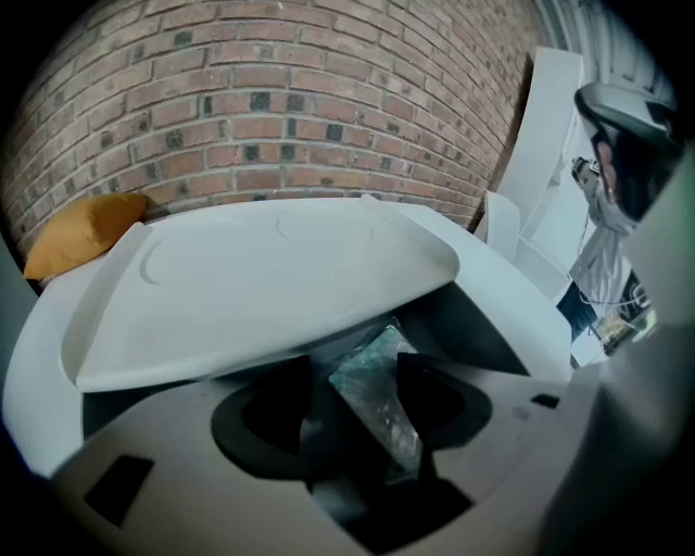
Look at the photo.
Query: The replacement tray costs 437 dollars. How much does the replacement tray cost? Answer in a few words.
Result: 437 dollars
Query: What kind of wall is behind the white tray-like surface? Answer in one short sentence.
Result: It is a reddish-brown brick wall.
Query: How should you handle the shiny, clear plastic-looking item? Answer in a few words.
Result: Gently, without crushing or tearing it
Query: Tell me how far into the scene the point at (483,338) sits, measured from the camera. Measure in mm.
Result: 94 mm
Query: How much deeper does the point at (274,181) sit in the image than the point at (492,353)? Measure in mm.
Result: 259 mm
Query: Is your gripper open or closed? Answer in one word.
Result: Closed
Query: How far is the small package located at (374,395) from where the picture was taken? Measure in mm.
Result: 86 mm
